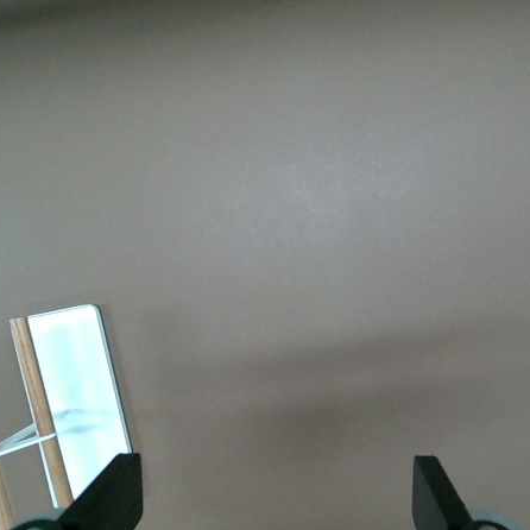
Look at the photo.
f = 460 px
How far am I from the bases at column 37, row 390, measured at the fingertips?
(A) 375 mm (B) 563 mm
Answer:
(A) 375 mm
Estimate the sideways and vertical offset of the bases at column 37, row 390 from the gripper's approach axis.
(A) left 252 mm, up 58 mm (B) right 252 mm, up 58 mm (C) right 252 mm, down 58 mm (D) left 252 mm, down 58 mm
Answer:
(D) left 252 mm, down 58 mm
